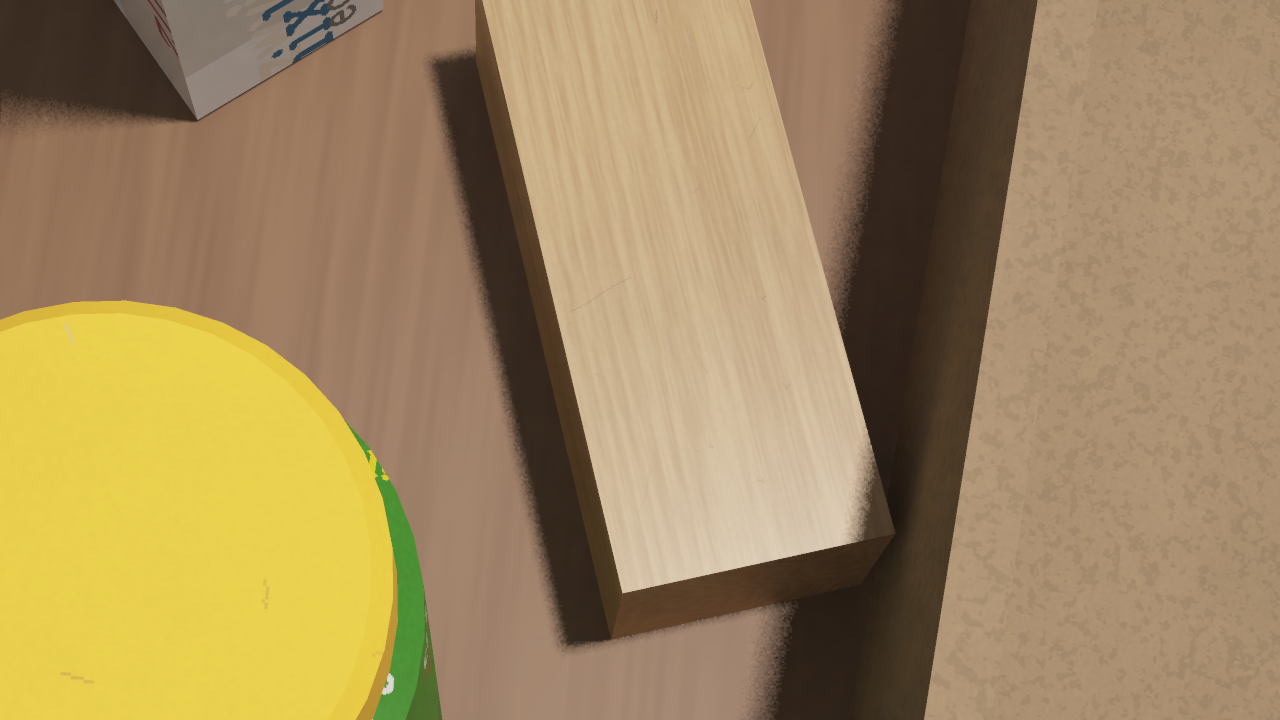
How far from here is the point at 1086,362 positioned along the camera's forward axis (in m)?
0.369

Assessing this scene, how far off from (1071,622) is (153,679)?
0.590 feet

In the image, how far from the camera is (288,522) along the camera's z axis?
0.723ft

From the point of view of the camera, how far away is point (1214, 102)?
0.384 metres

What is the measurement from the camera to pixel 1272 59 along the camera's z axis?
0.387 m

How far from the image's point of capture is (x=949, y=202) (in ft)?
1.185

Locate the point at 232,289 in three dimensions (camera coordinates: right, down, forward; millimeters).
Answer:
(-65, -11, 367)

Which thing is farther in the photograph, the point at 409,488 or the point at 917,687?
the point at 409,488

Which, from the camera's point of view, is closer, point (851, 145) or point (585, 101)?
point (585, 101)

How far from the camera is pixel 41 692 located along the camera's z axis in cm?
21.4

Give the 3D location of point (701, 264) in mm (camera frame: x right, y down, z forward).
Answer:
(9, -14, 337)

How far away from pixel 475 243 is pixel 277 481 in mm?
154

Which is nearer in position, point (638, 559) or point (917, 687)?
point (917, 687)

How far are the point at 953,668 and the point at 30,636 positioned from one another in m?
0.114

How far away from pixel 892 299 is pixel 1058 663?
0.210 feet

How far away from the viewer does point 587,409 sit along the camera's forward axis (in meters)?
0.329

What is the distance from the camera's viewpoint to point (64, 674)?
215mm

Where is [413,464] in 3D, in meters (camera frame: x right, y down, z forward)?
(-0.035, 0.016, 0.360)

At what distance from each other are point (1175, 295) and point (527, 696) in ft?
0.402

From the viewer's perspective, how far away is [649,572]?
1.058ft

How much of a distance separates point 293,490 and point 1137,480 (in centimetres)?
18.0

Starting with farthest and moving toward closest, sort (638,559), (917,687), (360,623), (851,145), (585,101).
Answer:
(851,145), (585,101), (638,559), (917,687), (360,623)

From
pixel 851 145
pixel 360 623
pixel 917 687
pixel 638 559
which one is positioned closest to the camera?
pixel 360 623
